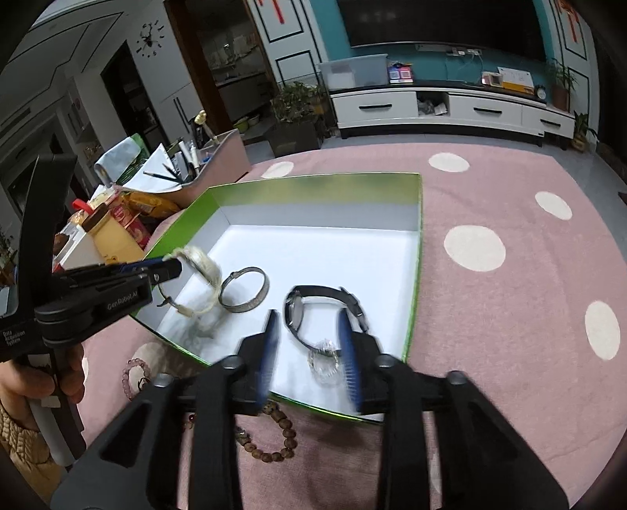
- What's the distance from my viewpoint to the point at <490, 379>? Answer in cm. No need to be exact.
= 12
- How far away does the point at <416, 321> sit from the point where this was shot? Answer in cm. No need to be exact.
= 18
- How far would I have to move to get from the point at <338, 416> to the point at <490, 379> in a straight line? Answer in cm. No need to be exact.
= 13
